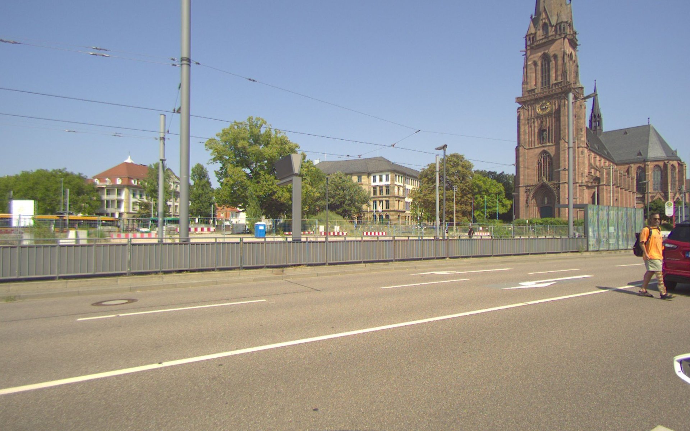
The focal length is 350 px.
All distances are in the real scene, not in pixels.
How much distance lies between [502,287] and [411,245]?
586 cm

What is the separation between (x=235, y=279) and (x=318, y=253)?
9.78 ft

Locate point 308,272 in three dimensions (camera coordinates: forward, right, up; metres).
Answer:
(11.01, -1.21, -1.62)

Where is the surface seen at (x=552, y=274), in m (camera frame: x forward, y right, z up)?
(10.29, 5.97, -1.59)

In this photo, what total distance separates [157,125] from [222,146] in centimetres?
4468

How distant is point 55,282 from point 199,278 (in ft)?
10.1

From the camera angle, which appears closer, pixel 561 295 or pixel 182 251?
pixel 561 295

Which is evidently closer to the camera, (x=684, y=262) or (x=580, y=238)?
(x=684, y=262)

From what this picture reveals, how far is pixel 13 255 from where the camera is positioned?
794 centimetres

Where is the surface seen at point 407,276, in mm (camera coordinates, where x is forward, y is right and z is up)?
(10121, 1704, -1605)

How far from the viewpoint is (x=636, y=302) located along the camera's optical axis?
22.1ft

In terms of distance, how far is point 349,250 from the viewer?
1250 centimetres

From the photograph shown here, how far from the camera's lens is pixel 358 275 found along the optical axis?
1043cm

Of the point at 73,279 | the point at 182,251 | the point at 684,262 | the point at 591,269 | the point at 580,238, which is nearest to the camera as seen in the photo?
the point at 684,262

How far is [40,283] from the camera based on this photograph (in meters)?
8.05

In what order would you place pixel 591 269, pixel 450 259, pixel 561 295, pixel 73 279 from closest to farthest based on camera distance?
pixel 561 295, pixel 73 279, pixel 591 269, pixel 450 259

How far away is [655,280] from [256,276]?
9.42 metres

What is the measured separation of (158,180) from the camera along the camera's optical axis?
18747 millimetres

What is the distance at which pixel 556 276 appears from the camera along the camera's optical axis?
9904mm

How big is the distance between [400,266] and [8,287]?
10.6 meters

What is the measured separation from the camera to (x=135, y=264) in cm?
916

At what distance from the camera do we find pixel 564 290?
7754mm

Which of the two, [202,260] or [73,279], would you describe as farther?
[202,260]
